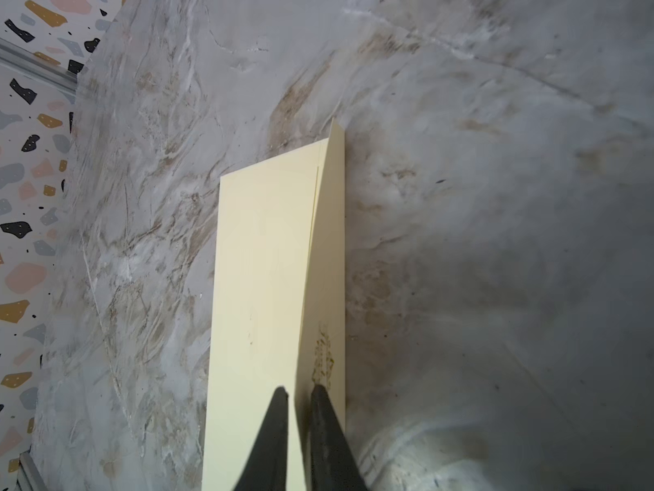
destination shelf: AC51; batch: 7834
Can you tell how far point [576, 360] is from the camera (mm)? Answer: 96 millimetres
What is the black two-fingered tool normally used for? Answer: It is used for gripping and picking up objects.
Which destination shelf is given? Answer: AC51
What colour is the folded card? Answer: Pale cream
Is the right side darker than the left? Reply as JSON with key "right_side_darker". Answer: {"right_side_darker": true}
